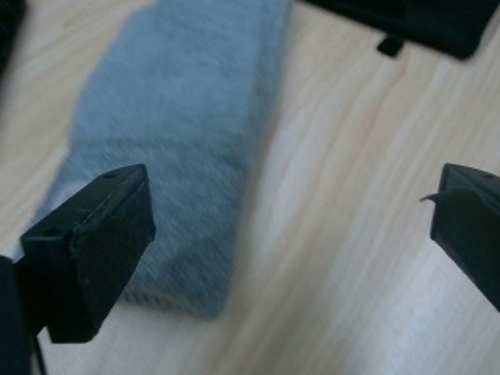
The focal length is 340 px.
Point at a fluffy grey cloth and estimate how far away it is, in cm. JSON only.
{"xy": [174, 107], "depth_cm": 17.4}
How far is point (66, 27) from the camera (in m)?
0.213
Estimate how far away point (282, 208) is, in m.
0.161
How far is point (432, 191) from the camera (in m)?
0.167
